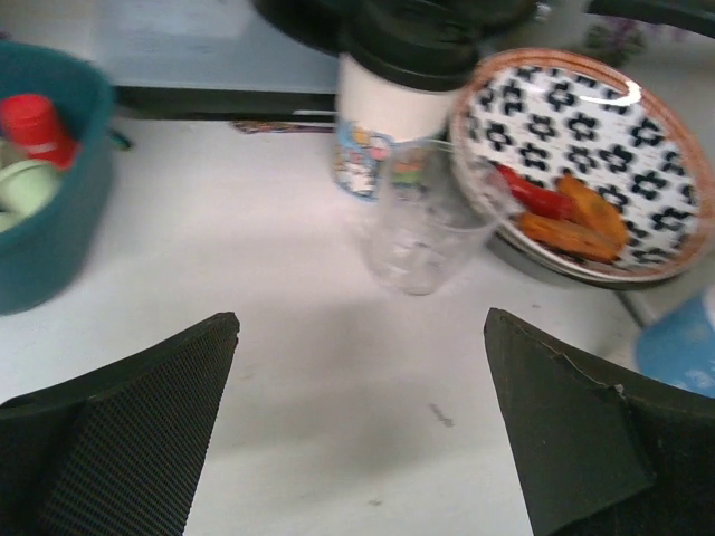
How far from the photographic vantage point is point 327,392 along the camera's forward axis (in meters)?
0.240

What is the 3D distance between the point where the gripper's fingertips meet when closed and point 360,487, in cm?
11.0

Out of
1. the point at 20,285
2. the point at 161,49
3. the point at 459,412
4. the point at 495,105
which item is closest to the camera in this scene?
the point at 20,285

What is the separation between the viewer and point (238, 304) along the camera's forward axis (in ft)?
0.853

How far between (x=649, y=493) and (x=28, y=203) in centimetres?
28.9

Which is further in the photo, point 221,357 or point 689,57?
point 689,57

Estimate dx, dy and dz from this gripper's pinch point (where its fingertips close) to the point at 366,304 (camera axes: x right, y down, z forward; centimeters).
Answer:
(1.0, 0.3, 13.1)

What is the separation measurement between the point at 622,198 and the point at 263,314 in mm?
294

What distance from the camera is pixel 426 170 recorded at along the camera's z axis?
0.278 metres

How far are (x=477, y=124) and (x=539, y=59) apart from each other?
84 millimetres

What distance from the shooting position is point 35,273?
8.16 inches

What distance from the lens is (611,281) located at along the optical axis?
27.1 cm

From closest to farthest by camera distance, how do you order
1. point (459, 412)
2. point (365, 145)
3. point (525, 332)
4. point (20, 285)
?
point (525, 332) < point (20, 285) < point (459, 412) < point (365, 145)

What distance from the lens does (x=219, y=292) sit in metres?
0.262

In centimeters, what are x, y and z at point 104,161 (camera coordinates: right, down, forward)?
(-15.1, -6.5, 25.6)

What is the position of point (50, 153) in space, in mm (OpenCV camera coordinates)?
(-191, -72, 267)

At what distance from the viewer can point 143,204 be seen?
288 millimetres

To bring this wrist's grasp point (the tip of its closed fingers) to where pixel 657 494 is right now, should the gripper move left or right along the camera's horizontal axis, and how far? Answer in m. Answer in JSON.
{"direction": "right", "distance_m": 0.049}

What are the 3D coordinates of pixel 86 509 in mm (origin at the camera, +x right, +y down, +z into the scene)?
(-46, 40, 73)

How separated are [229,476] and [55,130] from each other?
229mm

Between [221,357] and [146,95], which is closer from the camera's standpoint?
[221,357]

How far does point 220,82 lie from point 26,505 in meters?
0.299

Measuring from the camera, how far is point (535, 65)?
0.356 m

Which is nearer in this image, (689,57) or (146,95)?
(146,95)

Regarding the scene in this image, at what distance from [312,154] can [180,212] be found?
117mm

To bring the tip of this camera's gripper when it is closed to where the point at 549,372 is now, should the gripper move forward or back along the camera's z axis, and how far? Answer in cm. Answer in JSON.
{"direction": "back", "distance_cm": 5.0}

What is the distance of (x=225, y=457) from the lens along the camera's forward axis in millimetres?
208
